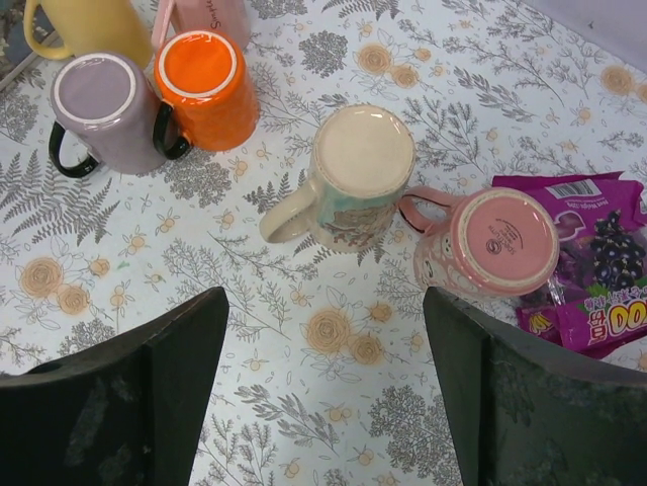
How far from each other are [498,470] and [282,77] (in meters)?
0.446

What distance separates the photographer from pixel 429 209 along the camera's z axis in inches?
16.64

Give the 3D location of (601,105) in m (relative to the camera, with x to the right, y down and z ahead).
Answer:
(0.321, -0.166, 0.460)

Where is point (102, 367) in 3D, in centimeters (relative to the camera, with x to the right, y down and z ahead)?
(-4.3, 2.3, 7.5)

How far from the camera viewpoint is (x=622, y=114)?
45.8 centimetres

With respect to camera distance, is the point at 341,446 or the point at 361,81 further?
the point at 361,81

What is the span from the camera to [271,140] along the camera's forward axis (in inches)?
17.04

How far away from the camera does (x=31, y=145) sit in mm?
420

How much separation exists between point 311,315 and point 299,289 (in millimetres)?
29

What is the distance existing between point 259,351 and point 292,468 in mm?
110

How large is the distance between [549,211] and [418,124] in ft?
0.555

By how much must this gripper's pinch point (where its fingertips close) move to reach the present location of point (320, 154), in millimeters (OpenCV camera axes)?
(-3, -85, 133)

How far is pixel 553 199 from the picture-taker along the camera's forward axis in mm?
366

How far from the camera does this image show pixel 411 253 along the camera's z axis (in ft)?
1.350

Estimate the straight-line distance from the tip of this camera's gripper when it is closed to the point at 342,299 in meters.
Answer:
0.251

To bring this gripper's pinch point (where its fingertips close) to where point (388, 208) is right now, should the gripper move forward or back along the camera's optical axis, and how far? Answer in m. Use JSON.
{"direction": "forward", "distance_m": 0.160}

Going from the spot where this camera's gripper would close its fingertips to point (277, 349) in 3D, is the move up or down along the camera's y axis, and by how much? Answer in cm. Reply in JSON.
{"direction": "down", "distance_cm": 8.0}

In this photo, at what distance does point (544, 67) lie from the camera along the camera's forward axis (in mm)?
468

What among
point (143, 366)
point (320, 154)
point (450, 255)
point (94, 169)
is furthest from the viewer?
point (94, 169)

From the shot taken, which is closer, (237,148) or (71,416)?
(71,416)

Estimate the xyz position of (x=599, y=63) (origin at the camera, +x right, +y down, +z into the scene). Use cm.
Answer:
(32.9, -22.2, 47.2)

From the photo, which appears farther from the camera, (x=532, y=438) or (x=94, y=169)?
(x=94, y=169)

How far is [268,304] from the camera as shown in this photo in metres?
0.394

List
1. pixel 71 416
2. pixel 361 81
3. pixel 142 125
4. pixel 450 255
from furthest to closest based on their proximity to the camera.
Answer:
pixel 361 81 → pixel 142 125 → pixel 450 255 → pixel 71 416

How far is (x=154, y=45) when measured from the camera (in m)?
0.391

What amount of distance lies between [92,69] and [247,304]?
0.255 m

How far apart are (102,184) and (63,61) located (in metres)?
0.160
